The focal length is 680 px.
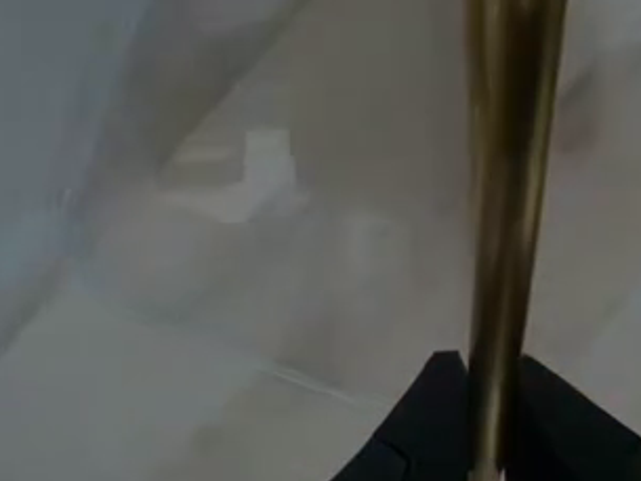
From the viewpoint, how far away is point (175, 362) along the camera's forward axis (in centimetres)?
15.8

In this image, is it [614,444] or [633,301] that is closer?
[614,444]

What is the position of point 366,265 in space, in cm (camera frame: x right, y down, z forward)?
(1.0, 0.5, 14.5)

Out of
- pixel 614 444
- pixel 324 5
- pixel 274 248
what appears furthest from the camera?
pixel 274 248

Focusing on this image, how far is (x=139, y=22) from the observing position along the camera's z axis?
12.7 cm

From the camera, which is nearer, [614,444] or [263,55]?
[614,444]

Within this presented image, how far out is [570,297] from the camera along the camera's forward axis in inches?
5.79

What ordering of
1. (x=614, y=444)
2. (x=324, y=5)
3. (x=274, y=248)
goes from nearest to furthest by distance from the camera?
(x=614, y=444), (x=324, y=5), (x=274, y=248)

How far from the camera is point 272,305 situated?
151 mm

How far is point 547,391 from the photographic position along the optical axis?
0.274 ft

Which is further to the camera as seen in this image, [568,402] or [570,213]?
[570,213]

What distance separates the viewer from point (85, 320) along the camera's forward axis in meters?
0.15

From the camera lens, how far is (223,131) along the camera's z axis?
0.442 ft

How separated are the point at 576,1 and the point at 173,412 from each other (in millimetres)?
124

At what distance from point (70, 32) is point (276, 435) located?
97 mm

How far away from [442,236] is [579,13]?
5.1 cm

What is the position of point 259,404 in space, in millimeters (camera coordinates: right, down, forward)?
(-14, 38, 162)

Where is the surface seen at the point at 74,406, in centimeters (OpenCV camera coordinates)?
(-5.5, 3.8, 16.3)

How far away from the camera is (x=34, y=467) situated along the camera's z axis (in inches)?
6.75

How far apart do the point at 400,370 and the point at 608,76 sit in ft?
0.26

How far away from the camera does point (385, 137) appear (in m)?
0.13

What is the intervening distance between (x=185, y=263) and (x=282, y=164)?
0.03 meters
